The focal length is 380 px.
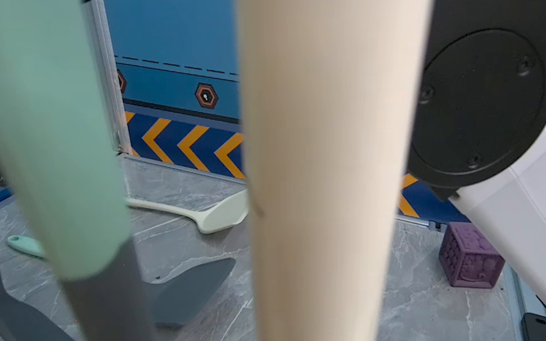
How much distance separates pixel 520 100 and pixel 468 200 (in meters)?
0.05

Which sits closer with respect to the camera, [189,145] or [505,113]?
[505,113]

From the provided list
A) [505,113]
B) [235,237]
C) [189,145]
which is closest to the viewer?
[505,113]

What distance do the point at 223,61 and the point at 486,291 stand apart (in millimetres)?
524

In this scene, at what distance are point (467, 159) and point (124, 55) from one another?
2.385 ft

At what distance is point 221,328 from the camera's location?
407 millimetres

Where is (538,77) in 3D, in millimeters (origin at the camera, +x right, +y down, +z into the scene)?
(94, -31, 126)

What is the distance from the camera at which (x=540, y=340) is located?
37.2 cm

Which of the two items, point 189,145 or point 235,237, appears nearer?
point 235,237

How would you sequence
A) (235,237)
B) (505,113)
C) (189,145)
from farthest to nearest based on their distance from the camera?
(189,145) > (235,237) > (505,113)

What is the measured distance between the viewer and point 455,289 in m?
0.45

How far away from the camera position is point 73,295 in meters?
0.06

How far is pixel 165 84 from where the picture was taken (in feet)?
2.43

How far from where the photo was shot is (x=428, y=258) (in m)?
0.50

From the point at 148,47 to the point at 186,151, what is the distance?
0.631 feet

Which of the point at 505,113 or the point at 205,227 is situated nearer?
the point at 505,113

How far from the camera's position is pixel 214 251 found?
51.4 cm

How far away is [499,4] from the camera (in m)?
0.12

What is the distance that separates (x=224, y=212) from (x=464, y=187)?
1.438ft

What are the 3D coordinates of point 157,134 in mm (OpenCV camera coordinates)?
(-228, -66, 800)

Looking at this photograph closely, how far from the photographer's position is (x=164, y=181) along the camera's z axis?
0.67 meters

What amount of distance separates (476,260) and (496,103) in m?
0.37

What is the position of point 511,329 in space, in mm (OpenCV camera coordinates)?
(271, 169, 396)
